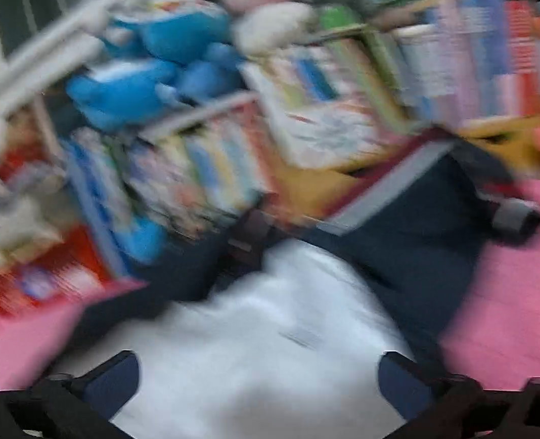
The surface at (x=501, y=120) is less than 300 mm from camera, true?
no

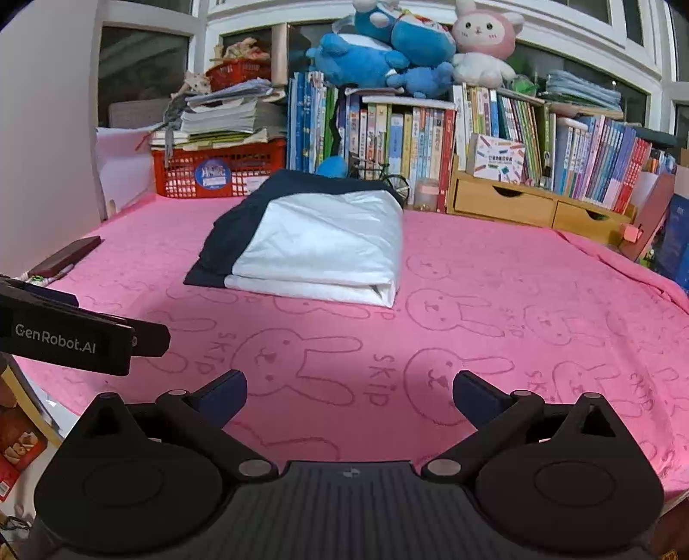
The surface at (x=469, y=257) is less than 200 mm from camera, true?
no

